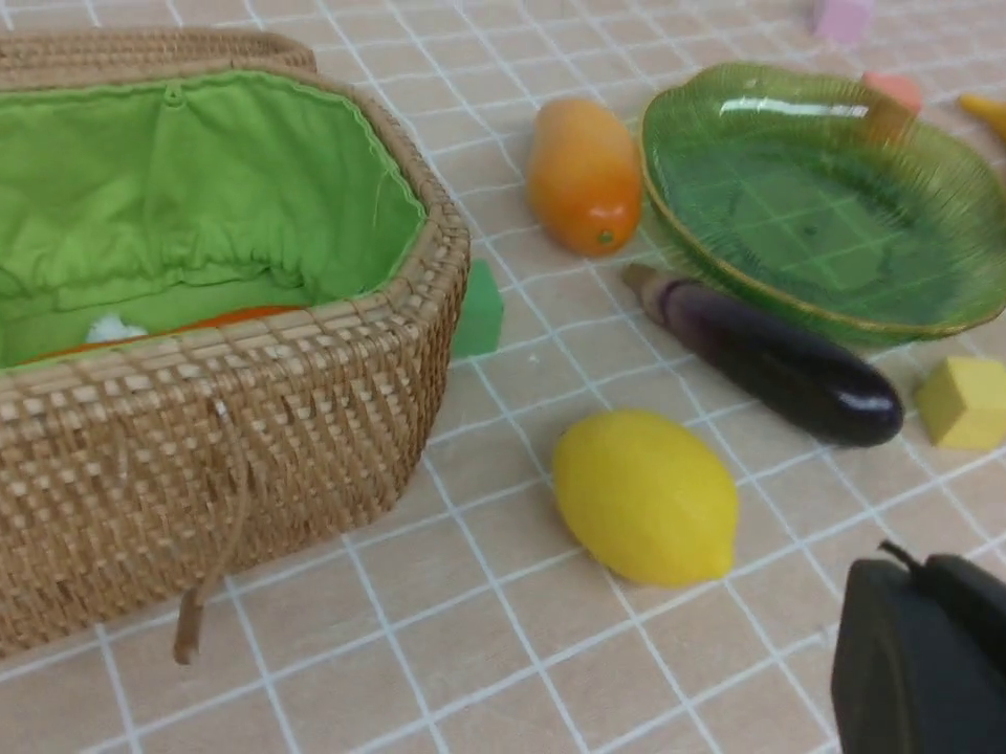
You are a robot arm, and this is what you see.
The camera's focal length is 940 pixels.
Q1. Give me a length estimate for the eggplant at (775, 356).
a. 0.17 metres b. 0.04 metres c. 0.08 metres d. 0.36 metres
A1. a.

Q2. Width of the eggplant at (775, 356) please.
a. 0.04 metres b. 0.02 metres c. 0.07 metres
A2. a.

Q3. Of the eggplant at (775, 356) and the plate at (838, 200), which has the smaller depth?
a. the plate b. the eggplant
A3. b.

